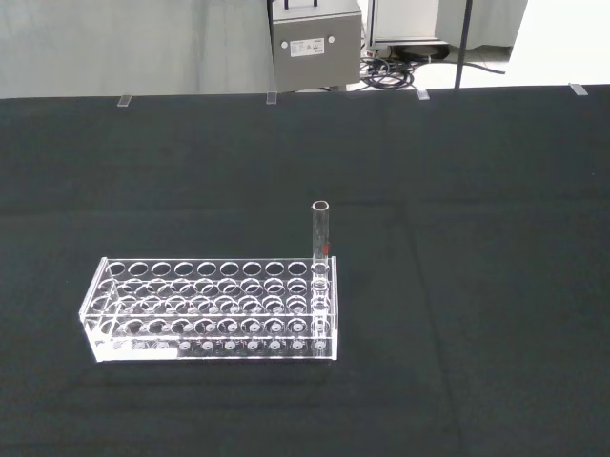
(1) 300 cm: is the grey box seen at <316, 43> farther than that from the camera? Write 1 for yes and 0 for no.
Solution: 0
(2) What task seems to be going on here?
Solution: Handling a test tube in a rack
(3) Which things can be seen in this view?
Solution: A clear rack with a glass test tube in it, a black cloth, pieces of tape, a grey box and some dark cables.
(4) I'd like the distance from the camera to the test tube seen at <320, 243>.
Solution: Around 57.7 cm.
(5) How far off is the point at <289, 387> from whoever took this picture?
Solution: Around 58.1 cm.
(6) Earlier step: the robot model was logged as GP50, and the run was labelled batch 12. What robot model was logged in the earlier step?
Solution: GP50
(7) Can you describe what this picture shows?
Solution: A clear rack holding a single glass tube at its right end stands on a black cloth, with a grey box and tangled cables in the background.
